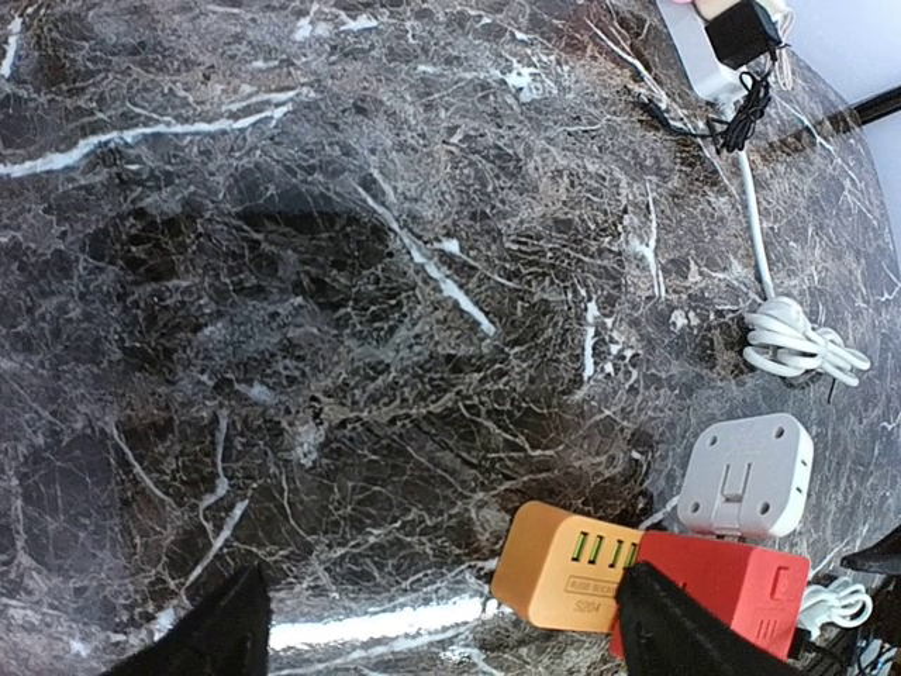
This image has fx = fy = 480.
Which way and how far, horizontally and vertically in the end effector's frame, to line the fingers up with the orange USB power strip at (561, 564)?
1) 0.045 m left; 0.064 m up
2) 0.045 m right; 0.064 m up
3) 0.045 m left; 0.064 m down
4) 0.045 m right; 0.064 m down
4
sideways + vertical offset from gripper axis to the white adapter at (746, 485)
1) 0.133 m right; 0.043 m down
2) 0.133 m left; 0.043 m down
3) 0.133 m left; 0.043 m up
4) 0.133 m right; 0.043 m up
1
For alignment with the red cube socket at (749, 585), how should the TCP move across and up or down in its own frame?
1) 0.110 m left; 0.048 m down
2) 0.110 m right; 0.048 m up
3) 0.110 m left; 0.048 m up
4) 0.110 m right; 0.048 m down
4
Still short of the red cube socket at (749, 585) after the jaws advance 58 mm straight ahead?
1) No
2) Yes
1
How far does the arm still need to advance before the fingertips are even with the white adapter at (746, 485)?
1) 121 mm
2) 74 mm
2
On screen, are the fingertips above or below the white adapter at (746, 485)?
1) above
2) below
2
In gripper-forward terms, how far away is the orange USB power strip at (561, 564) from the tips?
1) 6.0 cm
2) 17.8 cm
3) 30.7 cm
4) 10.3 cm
1
